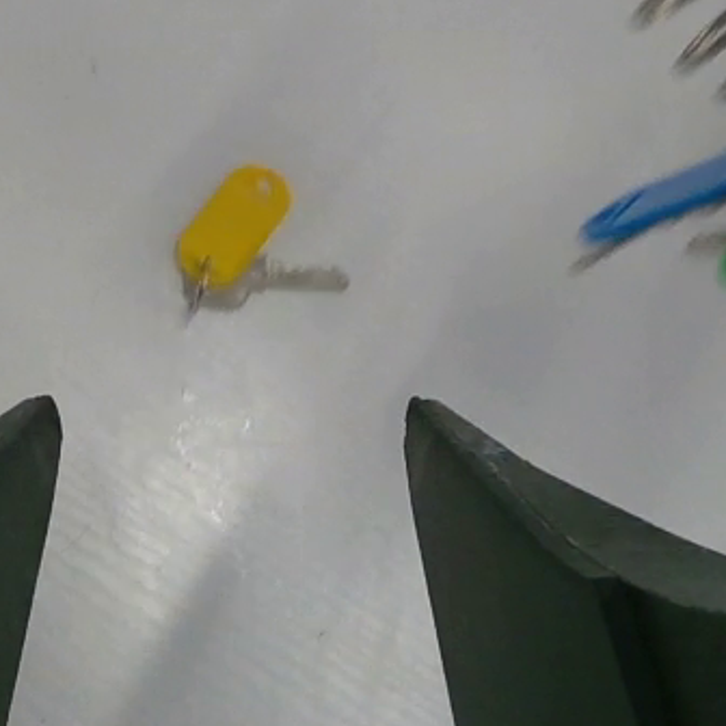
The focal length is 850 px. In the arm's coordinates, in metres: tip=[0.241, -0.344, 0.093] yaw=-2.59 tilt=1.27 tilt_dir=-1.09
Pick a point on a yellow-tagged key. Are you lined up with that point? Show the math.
Yellow-tagged key: at (234, 232)
Spot straight below the gripper: (158, 498)
Gap right in the picture ≈ 0.018 m
Gap up in the picture ≈ 0.077 m
Picture right, in the arm's axes = (cos(yaw), sin(yaw)) = (cos(-2.59), sin(-2.59)) = (-0.852, -0.524)
Picture up, in the arm's axes = (-sin(yaw), cos(yaw)) = (0.524, -0.852)
Move = gap right × picture right + gap up × picture up = 0.018 × (-0.852, -0.524) + 0.077 × (0.524, -0.852) = (0.025, -0.075) m
Target = tip + move = (0.241, -0.344) + (0.025, -0.075) = (0.266, -0.419) m
Distance to move = √(0.025² + (-0.075)²) = 0.079 m
Lined up (within 0.02 m)? 0.079 ≥ 0.02, so no
